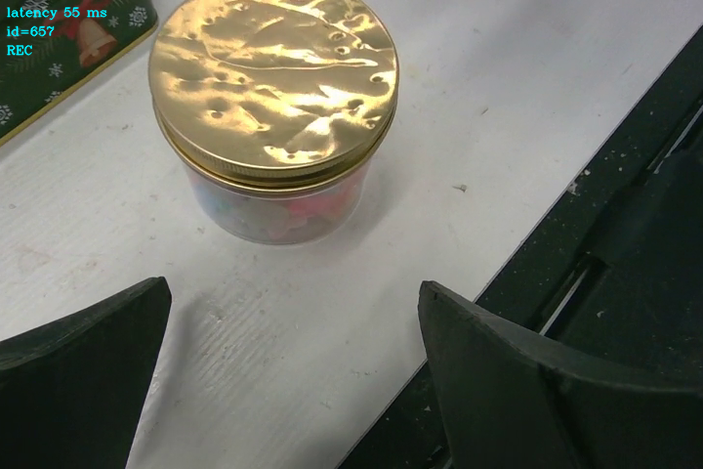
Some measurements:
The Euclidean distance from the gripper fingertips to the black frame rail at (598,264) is 15.0 centimetres.
